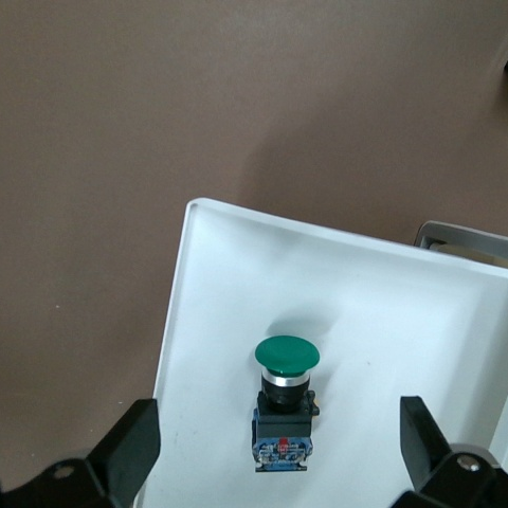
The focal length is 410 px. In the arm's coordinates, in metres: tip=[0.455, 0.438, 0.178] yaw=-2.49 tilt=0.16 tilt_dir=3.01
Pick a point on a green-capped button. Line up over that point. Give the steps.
Green-capped button: at (286, 357)
Spot straight below the gripper: (270, 317)
Offset right in the picture: about 0.008 m
Offset up in the picture: about -0.015 m
Picture right, in the arm's axes = (cos(yaw), sin(yaw)) = (cos(-2.49), sin(-2.49)) = (-0.795, -0.606)
Picture up, in the arm's axes = (-sin(yaw), cos(yaw)) = (0.606, -0.795)
Move = offset right * picture right + offset up * picture up = 0.008 * (-0.795, -0.606) + (-0.015) * (0.606, -0.795) = (-0.015, 0.007) m
New position = tip + move = (0.455, 0.438) + (-0.015, 0.007) = (0.440, 0.445) m
Distance to move = sqrt((-0.015)^2 + 0.007^2) = 0.017 m
Lined up already (within 0.02 m)? 0.017 < 0.02, so yes
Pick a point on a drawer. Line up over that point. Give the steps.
Drawer: at (181, 307)
Spot straight below the gripper: (270, 317)
Offset right in the picture: about -0.054 m
Offset up in the picture: about 0.011 m
Picture right, in the arm's axes = (cos(yaw), sin(yaw)) = (cos(-2.49), sin(-2.49)) = (-0.795, -0.606)
Picture up, in the arm's axes = (-sin(yaw), cos(yaw)) = (0.606, -0.795)
Move = offset right * picture right + offset up * picture up = -0.054 * (-0.795, -0.606) + 0.011 * (0.606, -0.795) = (0.050, 0.024) m
New position = tip + move = (0.455, 0.438) + (0.050, 0.024) = (0.505, 0.462) m
Distance to move = sqrt(0.050^2 + 0.024^2) = 0.055 m
Lined up already (within 0.02 m)? 0.055 >= 0.02, so no
